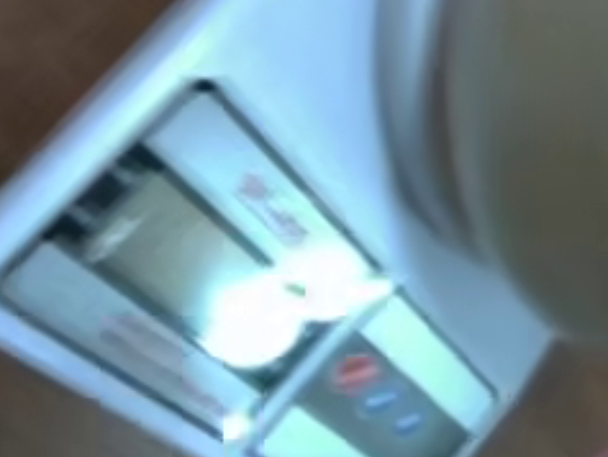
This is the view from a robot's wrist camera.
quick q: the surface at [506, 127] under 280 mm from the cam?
yep

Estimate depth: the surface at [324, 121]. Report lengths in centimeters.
Maybe 18.5 cm.

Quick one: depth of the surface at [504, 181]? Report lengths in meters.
0.155 m.

